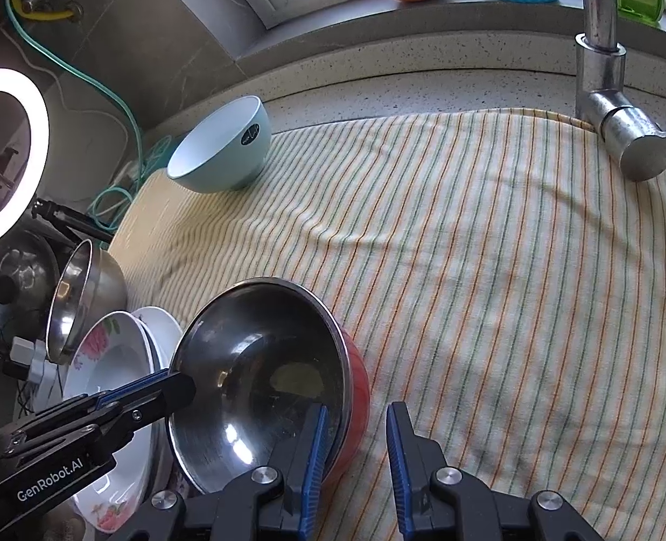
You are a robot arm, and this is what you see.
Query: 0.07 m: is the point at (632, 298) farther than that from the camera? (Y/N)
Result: Y
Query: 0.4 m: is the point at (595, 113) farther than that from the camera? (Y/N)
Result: N
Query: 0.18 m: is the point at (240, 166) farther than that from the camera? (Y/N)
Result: Y
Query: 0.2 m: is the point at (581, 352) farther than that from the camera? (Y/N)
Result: N
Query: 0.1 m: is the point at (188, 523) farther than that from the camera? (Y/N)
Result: N
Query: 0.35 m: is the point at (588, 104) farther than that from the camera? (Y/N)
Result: N
